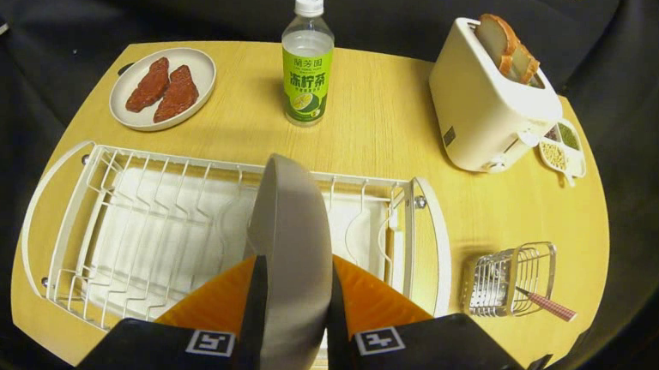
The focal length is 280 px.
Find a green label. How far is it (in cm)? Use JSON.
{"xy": [305, 68], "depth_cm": 31.1}
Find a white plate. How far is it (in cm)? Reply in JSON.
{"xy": [190, 57], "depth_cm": 48.2}
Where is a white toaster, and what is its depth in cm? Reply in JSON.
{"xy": [498, 113], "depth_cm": 26.0}
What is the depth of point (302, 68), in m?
0.311
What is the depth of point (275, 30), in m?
0.543
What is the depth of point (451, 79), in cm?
36.1
